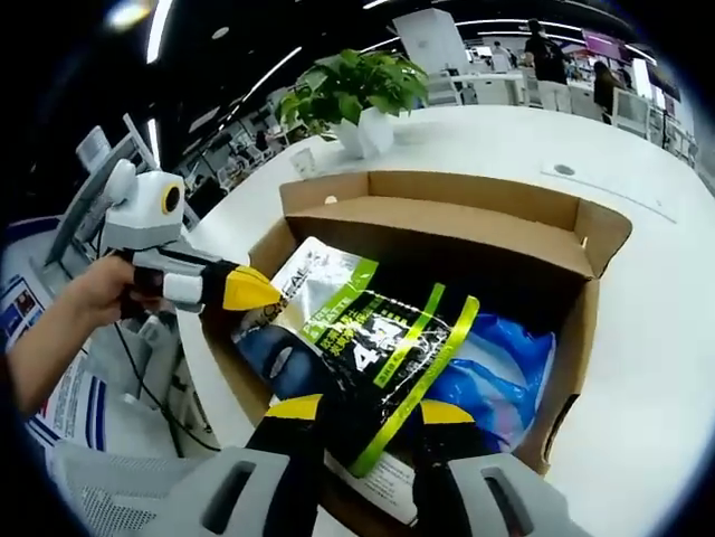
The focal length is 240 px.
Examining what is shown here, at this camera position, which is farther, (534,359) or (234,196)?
(234,196)

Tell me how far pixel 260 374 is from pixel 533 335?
0.600 ft

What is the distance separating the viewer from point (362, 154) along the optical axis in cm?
54.2

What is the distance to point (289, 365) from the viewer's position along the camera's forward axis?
0.474 ft

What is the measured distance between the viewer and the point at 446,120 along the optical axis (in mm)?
595

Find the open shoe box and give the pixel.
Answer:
(447, 213)

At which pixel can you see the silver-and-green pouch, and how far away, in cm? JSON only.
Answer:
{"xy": [374, 337], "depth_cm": 13.7}

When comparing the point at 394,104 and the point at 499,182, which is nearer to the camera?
the point at 499,182

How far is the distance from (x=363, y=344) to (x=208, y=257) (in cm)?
15.9

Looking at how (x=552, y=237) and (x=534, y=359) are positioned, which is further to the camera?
(x=552, y=237)

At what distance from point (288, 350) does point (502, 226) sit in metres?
0.194

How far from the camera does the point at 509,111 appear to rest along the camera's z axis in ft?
1.724

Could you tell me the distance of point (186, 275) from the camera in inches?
5.24

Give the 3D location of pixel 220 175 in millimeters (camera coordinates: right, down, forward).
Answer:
(-3302, -2540, 4111)

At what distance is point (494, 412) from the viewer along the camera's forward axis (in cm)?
9.3

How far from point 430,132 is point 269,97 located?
6.264 metres

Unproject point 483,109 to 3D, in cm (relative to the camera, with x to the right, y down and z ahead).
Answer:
(42.1, -65.4, 60.1)

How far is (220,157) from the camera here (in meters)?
4.494

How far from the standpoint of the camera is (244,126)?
437.6cm
